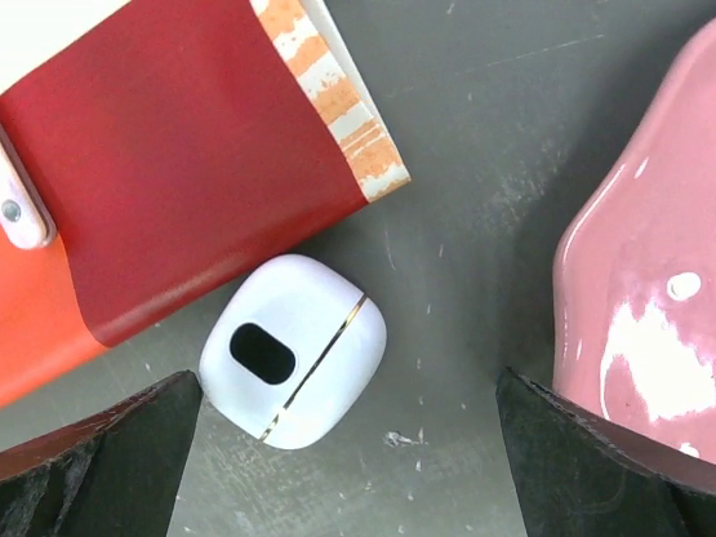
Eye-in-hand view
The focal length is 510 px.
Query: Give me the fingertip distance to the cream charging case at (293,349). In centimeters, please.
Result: 2 cm
